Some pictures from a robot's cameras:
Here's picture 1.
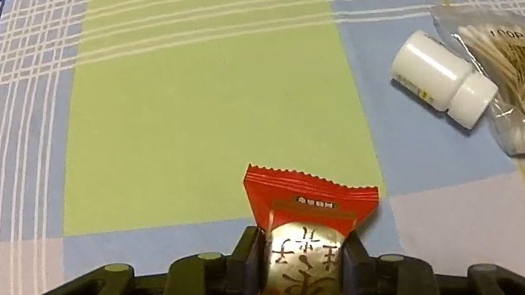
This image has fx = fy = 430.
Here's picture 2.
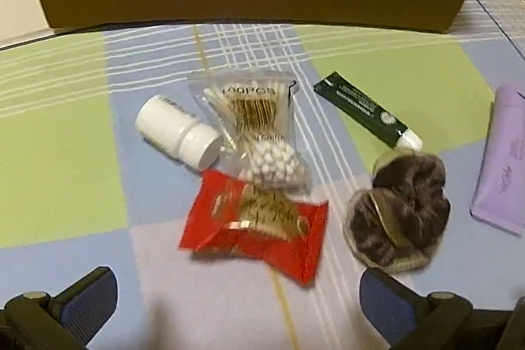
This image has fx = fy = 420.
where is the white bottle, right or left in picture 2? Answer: left
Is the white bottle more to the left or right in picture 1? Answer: right
